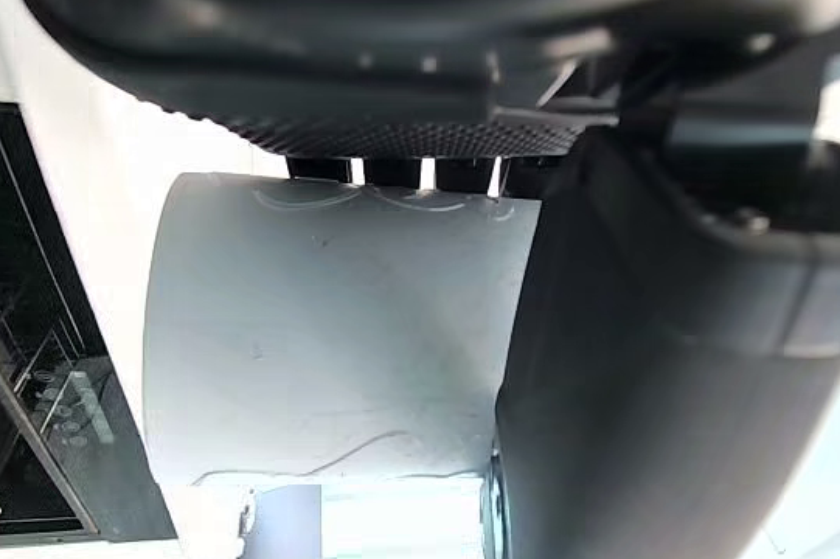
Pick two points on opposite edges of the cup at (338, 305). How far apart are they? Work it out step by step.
True size ≈ 5.4 cm
Edges: (326, 476), (347, 186)
Apparent size = √((347 - 326)² + (476 - 186)²) = 291 px
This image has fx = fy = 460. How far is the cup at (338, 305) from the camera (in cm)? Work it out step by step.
Distance = focal length · true size / apparent size = 460 · 5.4 / 291 = 8.5 cm
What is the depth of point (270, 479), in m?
0.086
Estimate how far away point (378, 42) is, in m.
0.046
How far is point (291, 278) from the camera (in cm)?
8.4
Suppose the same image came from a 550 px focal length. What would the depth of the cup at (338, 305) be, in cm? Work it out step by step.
Distance = focal length · true size / apparent size = 550 · 5.4 / 291 = 10.2 cm
